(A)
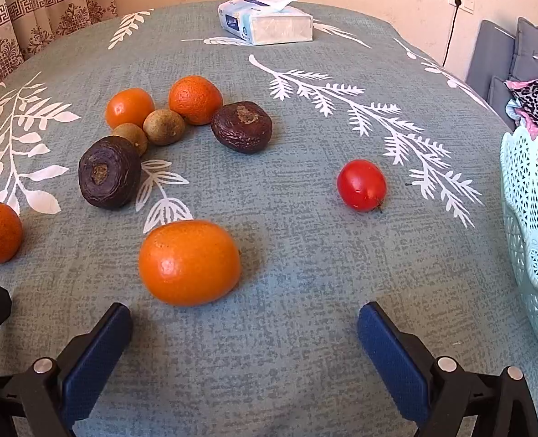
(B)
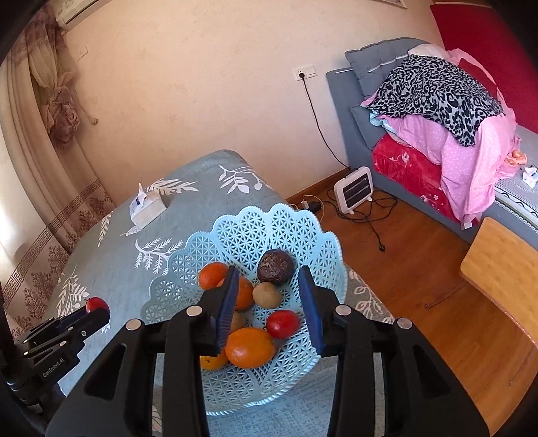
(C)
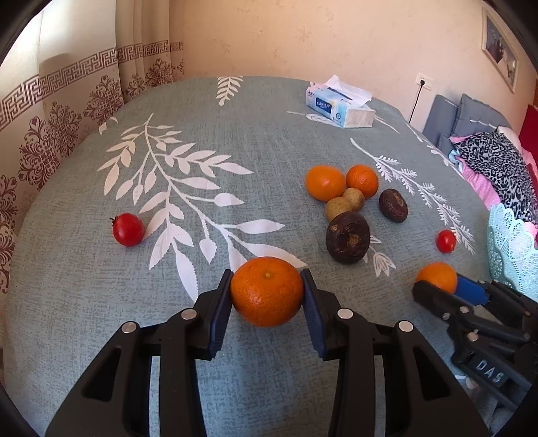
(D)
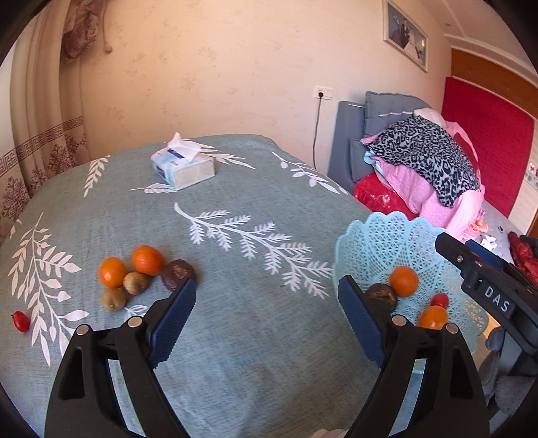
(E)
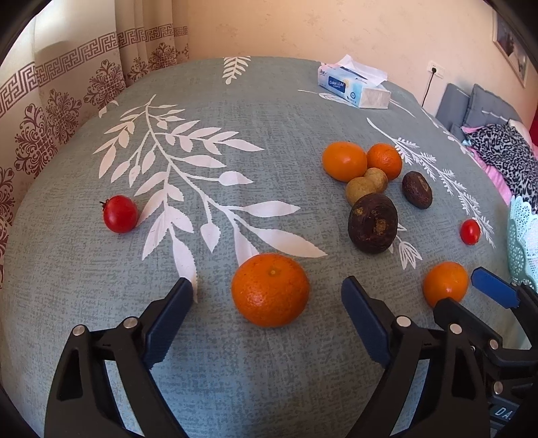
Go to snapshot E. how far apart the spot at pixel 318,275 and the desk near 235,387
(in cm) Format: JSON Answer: {"answer_cm": 8.4}
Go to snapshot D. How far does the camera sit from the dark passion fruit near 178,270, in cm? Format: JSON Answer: {"answer_cm": 20.3}
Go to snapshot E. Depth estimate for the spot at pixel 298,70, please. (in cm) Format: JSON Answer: {"answer_cm": 36.6}
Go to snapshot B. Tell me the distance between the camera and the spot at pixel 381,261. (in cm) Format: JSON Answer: {"answer_cm": 95.1}
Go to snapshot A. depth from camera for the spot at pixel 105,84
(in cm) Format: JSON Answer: {"answer_cm": 24.5}
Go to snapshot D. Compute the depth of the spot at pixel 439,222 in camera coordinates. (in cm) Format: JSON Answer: {"answer_cm": 87.2}
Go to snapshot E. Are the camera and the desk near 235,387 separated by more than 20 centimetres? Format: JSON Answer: {"answer": false}
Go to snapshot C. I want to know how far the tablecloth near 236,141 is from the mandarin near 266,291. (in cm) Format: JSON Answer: {"answer_cm": 22.6}
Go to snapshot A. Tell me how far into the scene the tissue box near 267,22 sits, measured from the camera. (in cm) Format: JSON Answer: {"answer_cm": 28.6}
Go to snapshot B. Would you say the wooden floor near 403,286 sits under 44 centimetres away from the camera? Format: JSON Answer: {"answer": false}
